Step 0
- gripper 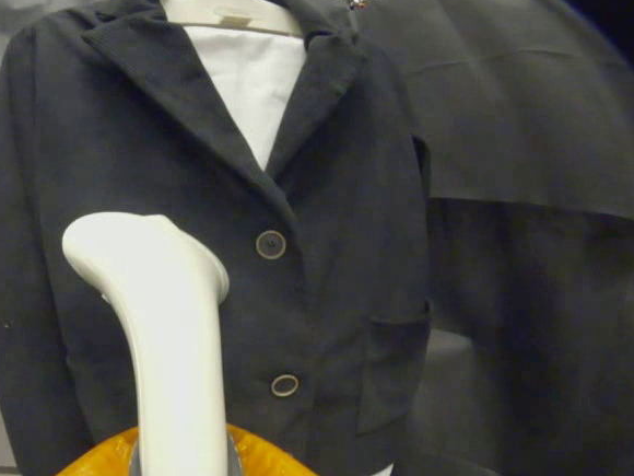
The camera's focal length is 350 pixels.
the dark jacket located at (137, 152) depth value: 21.0 centimetres
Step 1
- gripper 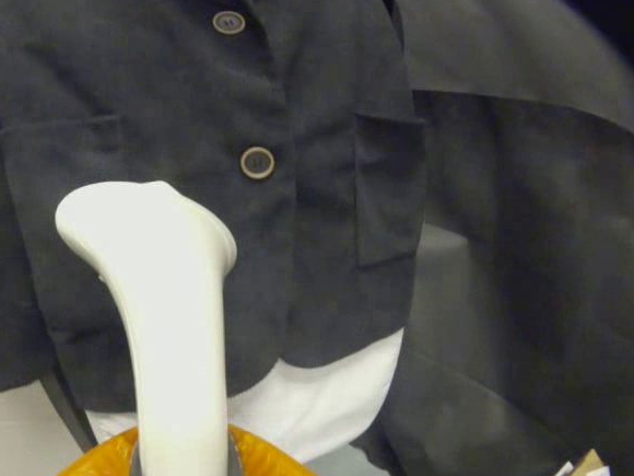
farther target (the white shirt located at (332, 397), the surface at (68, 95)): the white shirt located at (332, 397)
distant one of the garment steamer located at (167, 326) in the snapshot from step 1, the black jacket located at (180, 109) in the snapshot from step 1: the black jacket
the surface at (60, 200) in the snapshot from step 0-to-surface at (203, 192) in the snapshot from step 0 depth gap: 5.2 centimetres
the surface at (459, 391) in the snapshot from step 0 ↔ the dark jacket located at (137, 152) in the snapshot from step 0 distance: 94.8 centimetres
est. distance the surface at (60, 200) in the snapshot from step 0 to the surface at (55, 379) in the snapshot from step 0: 14.9 centimetres
